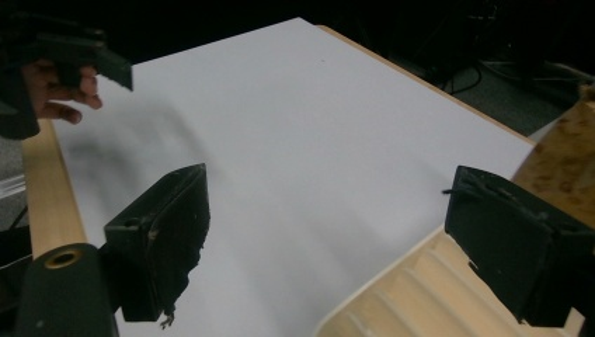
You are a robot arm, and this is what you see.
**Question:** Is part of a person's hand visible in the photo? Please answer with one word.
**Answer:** Yes

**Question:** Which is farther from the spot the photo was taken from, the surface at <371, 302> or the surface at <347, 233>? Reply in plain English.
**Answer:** The surface at <347, 233>, by depth.

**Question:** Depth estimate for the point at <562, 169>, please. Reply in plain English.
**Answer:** Roughly 0.168 m from the viewpoint.

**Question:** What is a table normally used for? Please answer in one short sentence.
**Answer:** A table is normally used as a flat surface on which to place objects or carry out work.

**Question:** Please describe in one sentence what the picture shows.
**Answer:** The picture shows dark gripper jaws over a white tabletop with wooden edges, with a ridged cream-coloured object at the bottom, a brown patterned object at the right, and a person's hand beside a dark device at the upper left.

